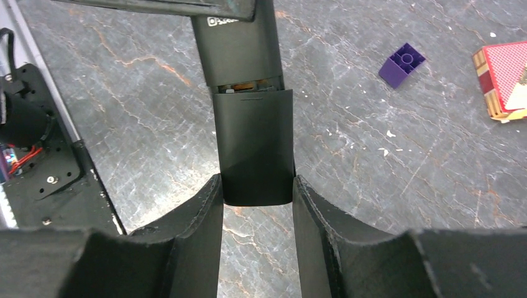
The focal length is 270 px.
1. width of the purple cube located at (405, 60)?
around 3.1cm
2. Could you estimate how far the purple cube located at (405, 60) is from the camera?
around 32.6cm
